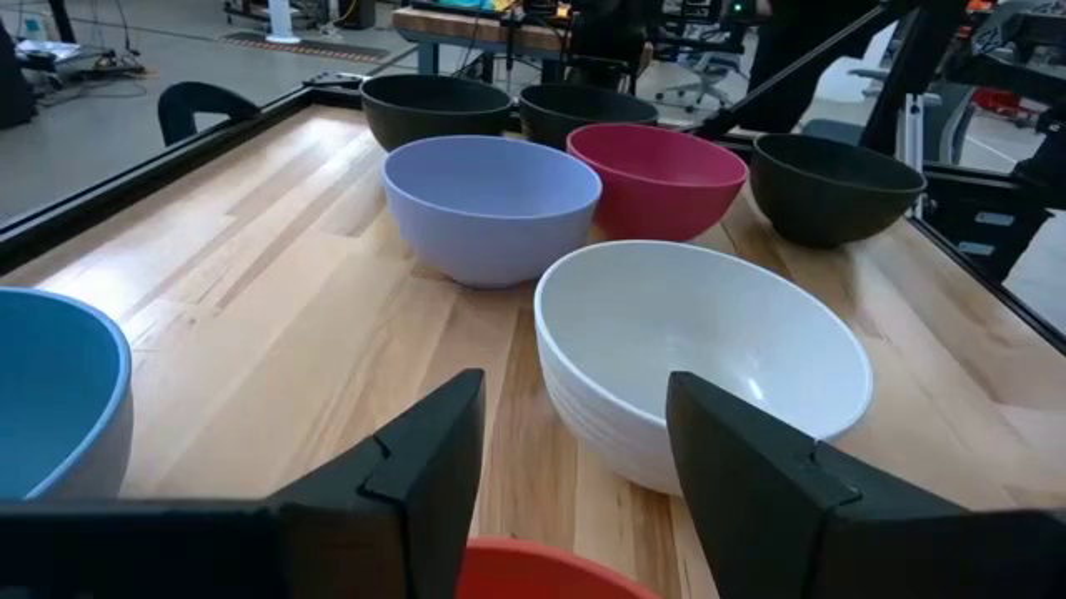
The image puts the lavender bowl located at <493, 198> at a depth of 17 inches.
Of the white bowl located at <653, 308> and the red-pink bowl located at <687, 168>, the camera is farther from the red-pink bowl.
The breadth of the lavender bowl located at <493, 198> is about 5 inches.
